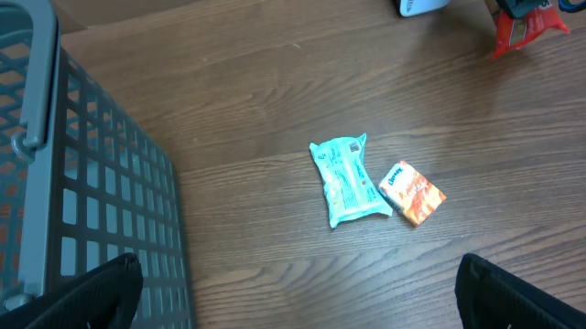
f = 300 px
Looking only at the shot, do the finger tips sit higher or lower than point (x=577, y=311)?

higher

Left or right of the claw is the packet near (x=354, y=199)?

right

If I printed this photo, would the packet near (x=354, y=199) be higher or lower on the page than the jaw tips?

higher

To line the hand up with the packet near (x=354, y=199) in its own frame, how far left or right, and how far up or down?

right by 80 mm and down by 141 mm

